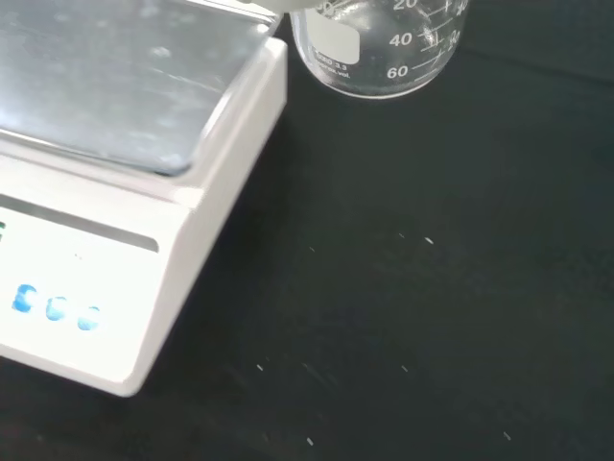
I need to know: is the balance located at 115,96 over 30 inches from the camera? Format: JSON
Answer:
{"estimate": false}
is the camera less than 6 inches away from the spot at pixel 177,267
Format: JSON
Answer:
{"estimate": false}
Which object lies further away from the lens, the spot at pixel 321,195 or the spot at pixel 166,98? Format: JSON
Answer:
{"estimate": "spot at pixel 321,195"}
